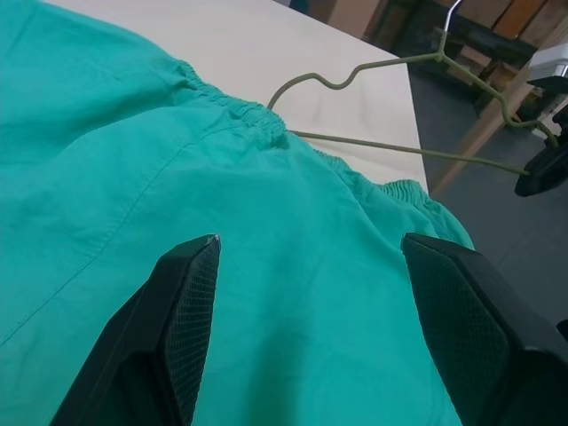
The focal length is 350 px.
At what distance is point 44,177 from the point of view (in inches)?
6.29

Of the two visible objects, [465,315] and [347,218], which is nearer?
[465,315]

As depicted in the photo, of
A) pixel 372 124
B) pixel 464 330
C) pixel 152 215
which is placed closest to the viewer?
pixel 464 330

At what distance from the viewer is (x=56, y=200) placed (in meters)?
0.15

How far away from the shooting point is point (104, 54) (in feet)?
0.74

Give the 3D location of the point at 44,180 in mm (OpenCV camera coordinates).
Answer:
(-108, -16, 158)

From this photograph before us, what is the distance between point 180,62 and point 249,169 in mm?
132

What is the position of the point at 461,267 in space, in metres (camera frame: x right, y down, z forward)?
(0.038, 0.011, 0.075)

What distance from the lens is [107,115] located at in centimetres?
20.6

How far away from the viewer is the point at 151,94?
227 mm

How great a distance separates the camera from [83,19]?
22.9 centimetres

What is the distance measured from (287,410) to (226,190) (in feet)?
0.35

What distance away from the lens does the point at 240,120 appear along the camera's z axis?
0.25 m

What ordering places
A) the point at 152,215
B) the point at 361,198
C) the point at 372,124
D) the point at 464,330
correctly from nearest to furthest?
1. the point at 464,330
2. the point at 152,215
3. the point at 361,198
4. the point at 372,124

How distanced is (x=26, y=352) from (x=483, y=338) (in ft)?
0.45

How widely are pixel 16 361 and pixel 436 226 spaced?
0.763ft

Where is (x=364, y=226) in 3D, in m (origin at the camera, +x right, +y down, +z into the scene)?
(0.047, 0.006, 0.207)

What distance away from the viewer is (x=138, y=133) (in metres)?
0.19

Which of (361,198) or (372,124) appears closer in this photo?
(361,198)

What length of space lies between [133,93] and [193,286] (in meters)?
0.18

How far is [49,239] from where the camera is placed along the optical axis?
0.14 m

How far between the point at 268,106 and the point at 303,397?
22.8 centimetres

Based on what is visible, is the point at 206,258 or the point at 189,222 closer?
the point at 206,258
